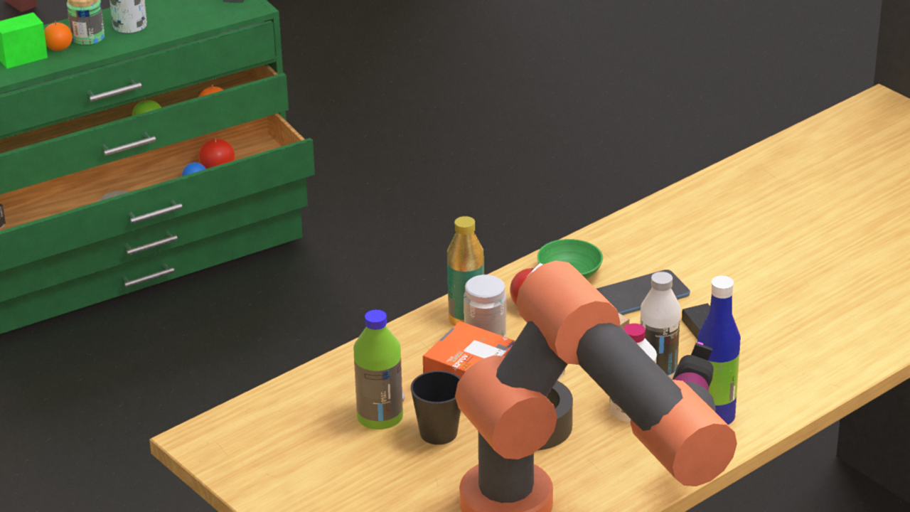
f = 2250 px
Question: Given 7 feet, is point (495, 436) nearer the camera than that? (yes/no)
Answer: No.

Question: Point (485, 422) — depth?
Answer: 9.6 feet.

Question: Given the bottle at (378, 374) and point (561, 230), return the one closer to the camera.
Answer: The bottle at (378, 374).

Question: Check which of point (474, 178) and point (368, 414) is farther from the camera.
Answer: Point (474, 178).

